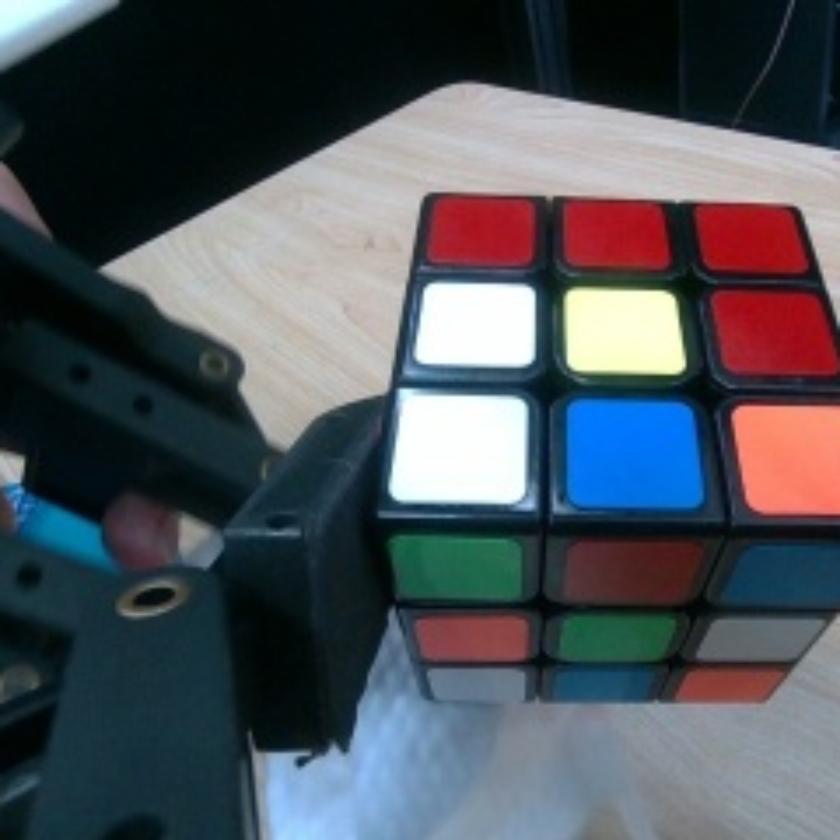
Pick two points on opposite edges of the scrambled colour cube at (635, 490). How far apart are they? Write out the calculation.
Physical size ≈ 6.8 cm
Opposite edges: (635, 201), (635, 701)
Size in the image = 701 - 201 = 500 px
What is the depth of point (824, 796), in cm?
18.5
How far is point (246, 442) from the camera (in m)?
0.128
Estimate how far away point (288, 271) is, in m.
0.416
